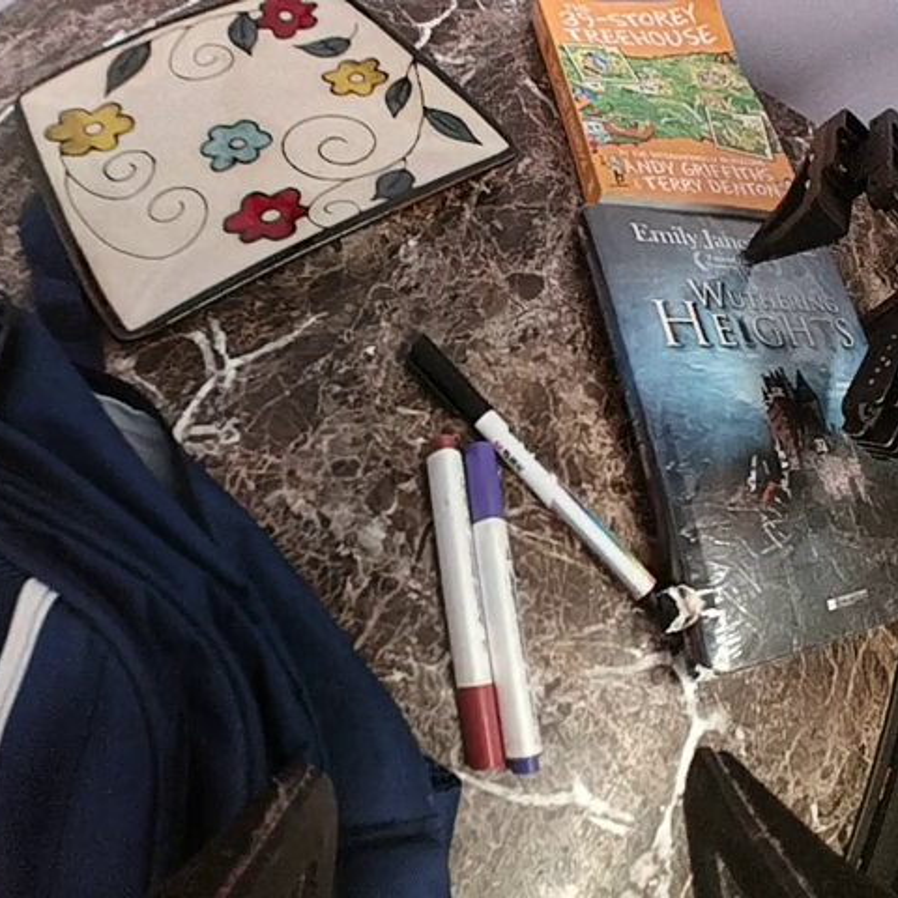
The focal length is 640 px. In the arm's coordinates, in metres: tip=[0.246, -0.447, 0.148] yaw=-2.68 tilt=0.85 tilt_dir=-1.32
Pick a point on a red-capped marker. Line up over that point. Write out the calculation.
Red-capped marker: pixel (459, 599)
Going straight down, the gripper lands at: (429, 750)
Error right in the picture ≈ 0.010 m
Error up in the picture ≈ 0.053 m
Picture right, in the arm's axes = (cos(yaw), sin(yaw)) = (cos(-2.68), sin(-2.68)) = (-0.895, -0.445)
Picture up, in the arm's axes = (-sin(yaw), cos(yaw)) = (0.445, -0.895)
Move = error right × picture right + error up × picture up = 0.010 × (-0.895, -0.445) + 0.053 × (0.445, -0.895) = (0.015, -0.052) m
New position = tip + move = (0.246, -0.447) + (0.015, -0.052) = (0.261, -0.499) m
Distance to move = √(0.015² + (-0.052)²) = 0.054 m
Already lined up (within 0.02 m)? 0.054 ≥ 0.02, so no
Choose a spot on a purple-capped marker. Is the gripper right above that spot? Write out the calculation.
Purple-capped marker: pixel (498, 620)
Going straight down, the gripper lands at: (429, 750)
Error right in the picture ≈ 0.024 m
Error up in the picture ≈ 0.046 m
Picture right, in the arm's axes = (cos(yaw), sin(yaw)) = (cos(-2.68), sin(-2.68)) = (-0.895, -0.445)
Picture up, in the arm's axes = (-sin(yaw), cos(yaw)) = (0.445, -0.895)
Move = error right × picture right + error up × picture up = 0.024 × (-0.895, -0.445) + 0.046 × (0.445, -0.895) = (-0.001, -0.052) m
New position = tip + move = (0.246, -0.447) + (-0.001, -0.052) = (0.245, -0.499) m
Distance to move = √((-0.001)² + (-0.052)²) = 0.052 m
Lined up (within 0.02 m)? 0.052 ≥ 0.02, so no
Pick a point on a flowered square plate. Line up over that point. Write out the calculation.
Flowered square plate: pixel (234, 152)
Going straight down, the gripper lands at: (429, 750)
Error right in the picture ≈ -0.105 m
Error up in the picture ≈ 0.256 m
Picture right, in the arm's axes = (cos(yaw), sin(yaw)) = (cos(-2.68), sin(-2.68)) = (-0.895, -0.445)
Picture up, in the arm's axes = (-sin(yaw), cos(yaw)) = (0.445, -0.895)
Move = error right × picture right + error up × picture up = -0.105 × (-0.895, -0.445) + 0.256 × (0.445, -0.895) = (0.208, -0.182) m
New position = tip + move = (0.246, -0.447) + (0.208, -0.182) = (0.454, -0.629) m
Distance to move = √(0.208² + (-0.182)²) = 0.276 m
Already lined up (within 0.02 m)? 0.276 ≥ 0.02, so no
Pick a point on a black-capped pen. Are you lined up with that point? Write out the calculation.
Black-capped pen: pixel (535, 481)
Going straight down, the gripper lands at: (429, 750)
Error right in the picture ≈ 0.039 m
Error up in the picture ≈ 0.098 m
Picture right, in the arm's axes = (cos(yaw), sin(yaw)) = (cos(-2.68), sin(-2.68)) = (-0.895, -0.445)
Picture up, in the arm's axes = (-sin(yaw), cos(yaw)) = (0.445, -0.895)
Move = error right × picture right + error up × picture up = 0.039 × (-0.895, -0.445) + 0.098 × (0.445, -0.895) = (0.009, -0.105) m
New position = tip + move = (0.246, -0.447) + (0.009, -0.105) = (0.255, -0.552) m
Distance to move = √(0.009² + (-0.105)²) = 0.105 m
Lined up (within 0.02 m)? 0.105 ≥ 0.02, so no
